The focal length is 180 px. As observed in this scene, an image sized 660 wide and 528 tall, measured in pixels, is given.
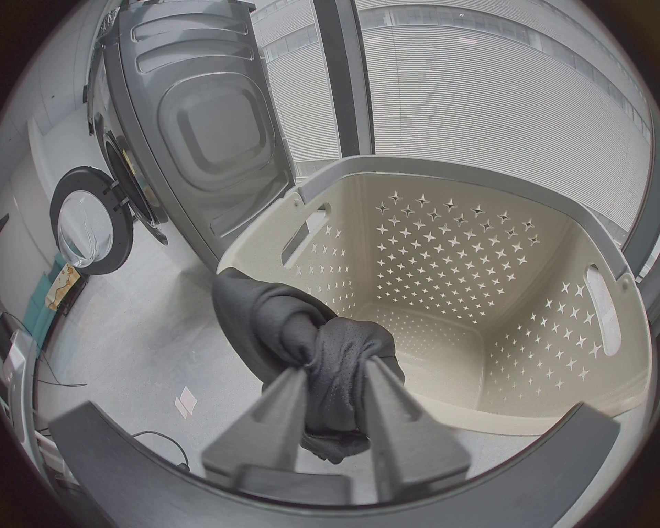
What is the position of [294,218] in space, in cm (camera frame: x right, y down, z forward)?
(-3.6, -4.6, 17.6)

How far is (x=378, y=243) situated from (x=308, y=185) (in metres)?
0.165

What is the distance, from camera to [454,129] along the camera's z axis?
0.416 m

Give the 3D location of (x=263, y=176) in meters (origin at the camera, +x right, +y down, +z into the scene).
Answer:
(-0.178, -0.234, 0.433)

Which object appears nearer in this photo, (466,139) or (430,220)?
(430,220)

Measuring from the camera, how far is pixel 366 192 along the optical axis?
0.855 ft

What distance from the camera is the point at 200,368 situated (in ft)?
1.291

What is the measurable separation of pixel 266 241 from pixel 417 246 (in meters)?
0.218

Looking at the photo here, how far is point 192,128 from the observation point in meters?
0.235

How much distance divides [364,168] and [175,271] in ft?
3.287

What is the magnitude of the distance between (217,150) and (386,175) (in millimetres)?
344

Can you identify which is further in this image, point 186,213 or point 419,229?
point 186,213

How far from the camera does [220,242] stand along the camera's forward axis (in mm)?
366

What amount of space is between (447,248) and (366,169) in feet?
0.544

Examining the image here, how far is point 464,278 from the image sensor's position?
0.247 m

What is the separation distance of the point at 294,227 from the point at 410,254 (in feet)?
0.630

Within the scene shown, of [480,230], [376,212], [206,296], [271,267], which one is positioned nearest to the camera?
[271,267]

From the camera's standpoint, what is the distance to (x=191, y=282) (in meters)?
0.658

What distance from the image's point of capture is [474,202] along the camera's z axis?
18.3 centimetres

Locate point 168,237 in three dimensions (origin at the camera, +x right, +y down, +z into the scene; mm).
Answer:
(-414, -67, 359)

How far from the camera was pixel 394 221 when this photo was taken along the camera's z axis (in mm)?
259

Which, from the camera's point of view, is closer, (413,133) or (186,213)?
(186,213)

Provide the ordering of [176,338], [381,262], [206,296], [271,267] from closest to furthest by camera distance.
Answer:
[271,267] → [381,262] → [176,338] → [206,296]
